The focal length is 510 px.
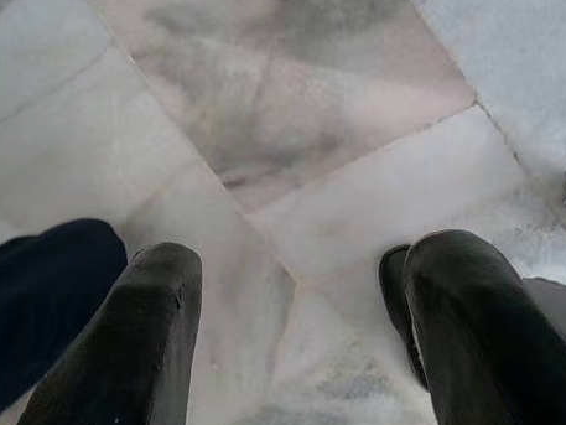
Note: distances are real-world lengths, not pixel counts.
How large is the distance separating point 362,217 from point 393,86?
0.528ft

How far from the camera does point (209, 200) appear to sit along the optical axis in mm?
646

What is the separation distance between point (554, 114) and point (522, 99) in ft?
0.135

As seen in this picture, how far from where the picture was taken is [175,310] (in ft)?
0.239

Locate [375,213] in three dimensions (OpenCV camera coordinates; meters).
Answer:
(0.115, 0.002, 0.626)

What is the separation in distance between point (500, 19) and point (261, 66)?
28.1 cm

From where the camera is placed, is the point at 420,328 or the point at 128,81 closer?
the point at 420,328

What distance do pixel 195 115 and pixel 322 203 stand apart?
0.194 meters

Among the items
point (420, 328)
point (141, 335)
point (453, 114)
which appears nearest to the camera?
point (141, 335)

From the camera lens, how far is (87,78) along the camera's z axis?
64.8cm

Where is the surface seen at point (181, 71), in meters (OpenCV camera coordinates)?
(-0.126, -0.176, 0.633)

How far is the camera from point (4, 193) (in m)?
0.679

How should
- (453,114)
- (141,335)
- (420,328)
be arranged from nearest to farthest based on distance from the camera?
(141,335) → (420,328) → (453,114)

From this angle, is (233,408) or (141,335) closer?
(141,335)

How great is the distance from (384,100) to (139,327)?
22.99 inches

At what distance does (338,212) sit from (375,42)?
20.6cm

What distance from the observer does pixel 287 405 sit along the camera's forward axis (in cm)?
66.1

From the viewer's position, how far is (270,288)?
64.8 centimetres

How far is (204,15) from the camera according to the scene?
0.623 metres

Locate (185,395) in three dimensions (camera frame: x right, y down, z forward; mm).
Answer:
(-16, 31, 84)

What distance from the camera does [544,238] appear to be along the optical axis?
0.612 metres

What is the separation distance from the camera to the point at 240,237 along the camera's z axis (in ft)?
2.119

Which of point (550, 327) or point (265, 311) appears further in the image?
point (265, 311)
